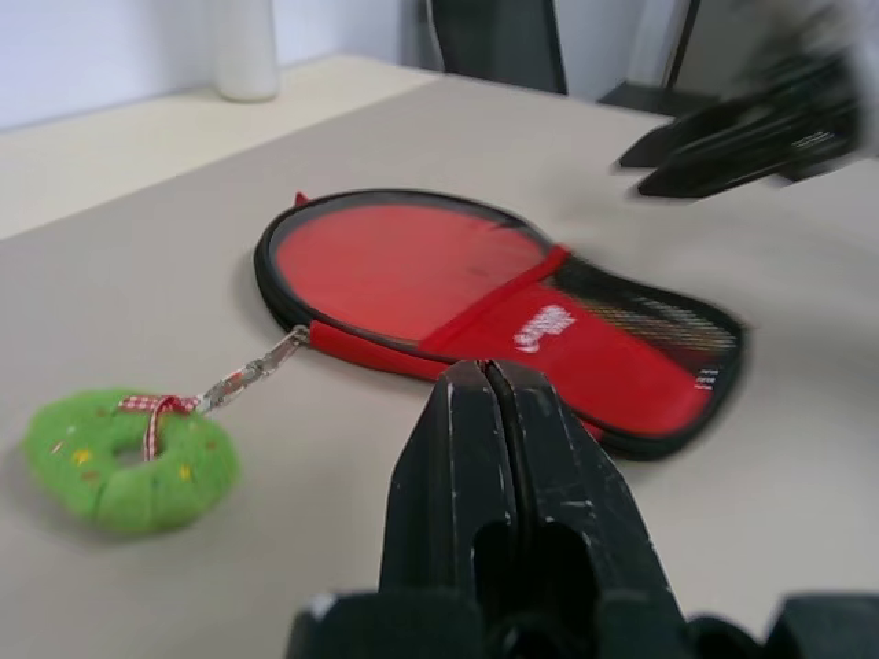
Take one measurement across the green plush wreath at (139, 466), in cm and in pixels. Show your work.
True size ≈ 7.0 cm
Endpoints: (29, 429), (224, 495)
Size in the image = sqrt((224 - 29)^2 + (495 - 429)^2) = 206 px
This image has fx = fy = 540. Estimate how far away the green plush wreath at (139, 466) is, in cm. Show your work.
Depth = focal length * true size / size in the image = 540 * 7.0 / 206 = 18.3 cm
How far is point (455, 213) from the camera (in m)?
0.377
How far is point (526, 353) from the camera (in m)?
0.256
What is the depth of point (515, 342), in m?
0.262
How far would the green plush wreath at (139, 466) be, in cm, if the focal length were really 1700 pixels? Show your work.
Depth = focal length * true size / size in the image = 1700 * 7.0 / 206 = 57.8 cm
